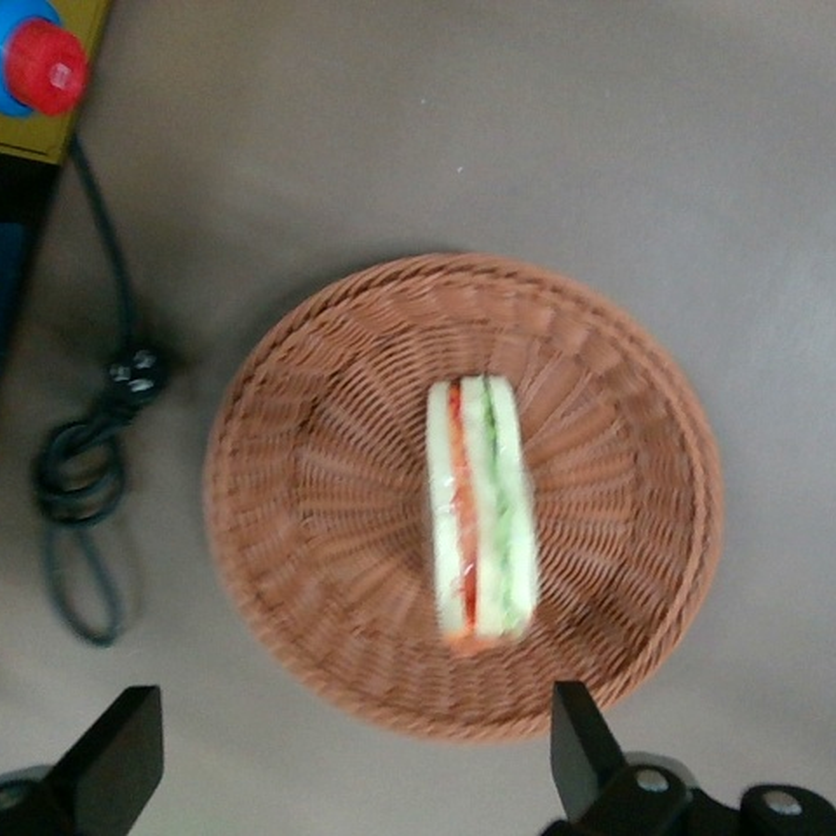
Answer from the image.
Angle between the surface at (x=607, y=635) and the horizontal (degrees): 61
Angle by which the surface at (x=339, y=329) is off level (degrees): 61
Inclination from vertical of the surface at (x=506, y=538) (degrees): 41
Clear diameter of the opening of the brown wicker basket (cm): 27.3
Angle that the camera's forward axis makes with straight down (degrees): 15
